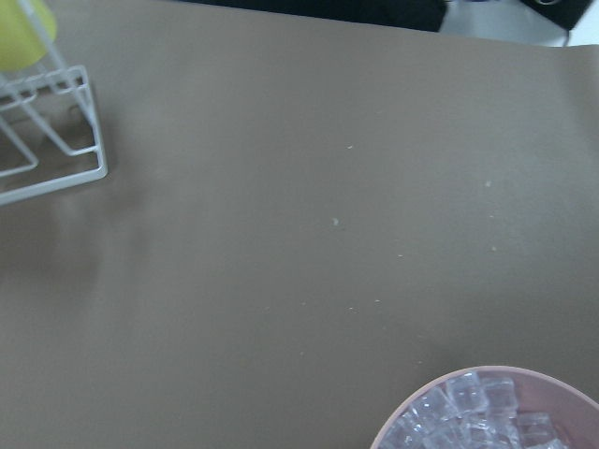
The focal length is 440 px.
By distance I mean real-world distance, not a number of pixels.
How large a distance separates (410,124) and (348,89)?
0.079 meters

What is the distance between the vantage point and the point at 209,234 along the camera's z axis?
16.11 inches

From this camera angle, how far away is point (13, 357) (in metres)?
0.357

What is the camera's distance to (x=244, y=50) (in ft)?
1.634

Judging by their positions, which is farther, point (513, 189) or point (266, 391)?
point (513, 189)

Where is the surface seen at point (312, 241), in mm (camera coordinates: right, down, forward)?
(11, 14, 412)

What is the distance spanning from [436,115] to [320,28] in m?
0.174

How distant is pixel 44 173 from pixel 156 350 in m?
0.207

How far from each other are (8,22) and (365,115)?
330 millimetres

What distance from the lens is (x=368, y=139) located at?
461 millimetres

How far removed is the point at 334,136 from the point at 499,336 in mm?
250

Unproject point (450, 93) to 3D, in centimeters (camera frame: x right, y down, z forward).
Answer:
(17.0, -15.1, 49.1)

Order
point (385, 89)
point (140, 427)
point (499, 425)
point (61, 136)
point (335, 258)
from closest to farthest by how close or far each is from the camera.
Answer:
point (499, 425) → point (140, 427) → point (335, 258) → point (61, 136) → point (385, 89)

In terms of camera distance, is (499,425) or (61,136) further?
(61,136)

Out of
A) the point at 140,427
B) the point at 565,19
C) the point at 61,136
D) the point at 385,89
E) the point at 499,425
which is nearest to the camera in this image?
the point at 499,425

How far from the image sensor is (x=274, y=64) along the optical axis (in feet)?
1.616

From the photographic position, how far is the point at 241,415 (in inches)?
13.78

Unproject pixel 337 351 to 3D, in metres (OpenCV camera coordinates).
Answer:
(0.032, 0.107, 0.374)

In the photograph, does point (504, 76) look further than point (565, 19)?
No

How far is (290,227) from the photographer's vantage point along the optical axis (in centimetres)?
41.7

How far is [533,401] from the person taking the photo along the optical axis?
0.307 metres

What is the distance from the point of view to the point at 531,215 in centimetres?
43.6

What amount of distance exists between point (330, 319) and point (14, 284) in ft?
0.916
